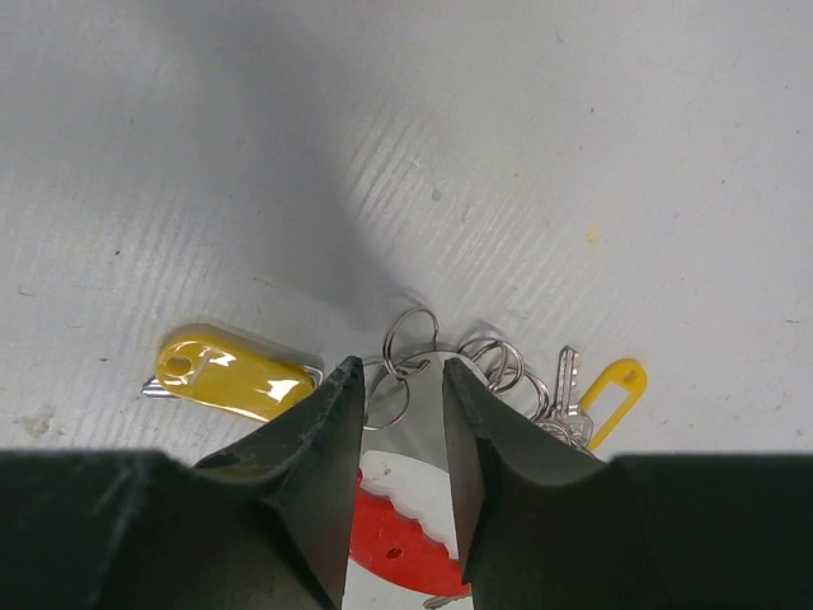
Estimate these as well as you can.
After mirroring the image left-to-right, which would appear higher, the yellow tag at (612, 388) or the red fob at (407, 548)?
the yellow tag

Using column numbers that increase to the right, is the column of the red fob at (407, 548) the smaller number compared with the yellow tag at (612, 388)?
yes

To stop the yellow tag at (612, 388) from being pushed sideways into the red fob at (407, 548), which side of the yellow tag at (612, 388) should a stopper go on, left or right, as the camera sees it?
left

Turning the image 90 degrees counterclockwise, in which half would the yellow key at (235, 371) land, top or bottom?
bottom

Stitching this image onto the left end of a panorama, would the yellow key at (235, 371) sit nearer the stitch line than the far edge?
no

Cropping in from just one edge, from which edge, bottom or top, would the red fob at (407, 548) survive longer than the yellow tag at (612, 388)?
top

